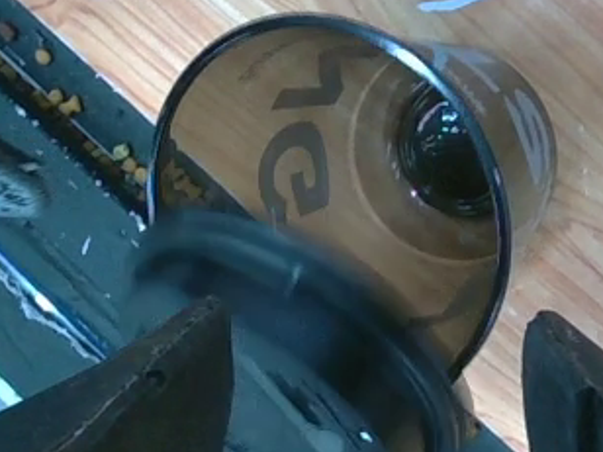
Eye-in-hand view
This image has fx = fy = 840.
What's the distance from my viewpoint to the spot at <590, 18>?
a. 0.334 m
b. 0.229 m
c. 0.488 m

b. 0.229 m

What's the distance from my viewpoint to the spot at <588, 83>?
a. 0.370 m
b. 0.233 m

b. 0.233 m

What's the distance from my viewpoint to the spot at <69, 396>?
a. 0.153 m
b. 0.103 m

b. 0.103 m

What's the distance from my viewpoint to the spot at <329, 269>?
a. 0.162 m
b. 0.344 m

a. 0.162 m

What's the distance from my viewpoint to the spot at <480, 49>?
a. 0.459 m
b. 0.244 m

b. 0.244 m

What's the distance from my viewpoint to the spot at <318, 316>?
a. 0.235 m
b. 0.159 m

b. 0.159 m

